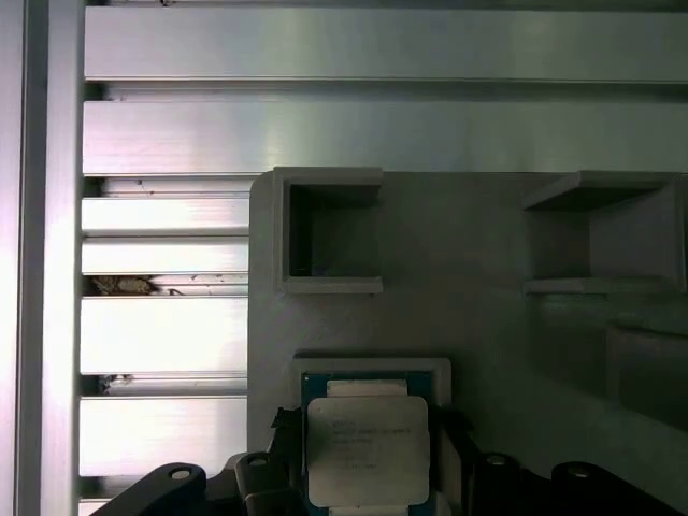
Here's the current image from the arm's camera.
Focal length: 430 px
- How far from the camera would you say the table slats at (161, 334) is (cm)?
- 16.9cm.
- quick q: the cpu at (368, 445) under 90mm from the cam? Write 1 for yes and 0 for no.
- 0
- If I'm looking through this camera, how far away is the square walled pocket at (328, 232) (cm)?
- 16.7cm.
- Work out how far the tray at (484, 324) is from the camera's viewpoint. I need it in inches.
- 6.5in.
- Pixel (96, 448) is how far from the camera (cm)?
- 16.7cm.
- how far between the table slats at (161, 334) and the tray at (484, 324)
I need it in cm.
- 12.8cm.
